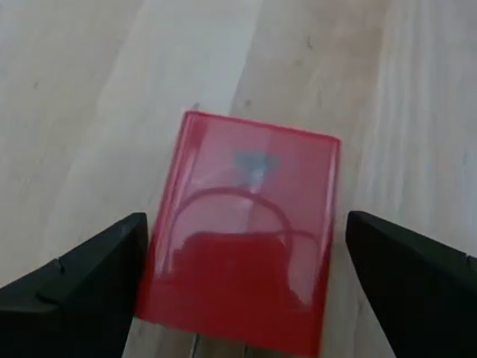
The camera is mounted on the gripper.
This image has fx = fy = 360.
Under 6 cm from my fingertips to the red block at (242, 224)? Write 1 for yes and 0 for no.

1

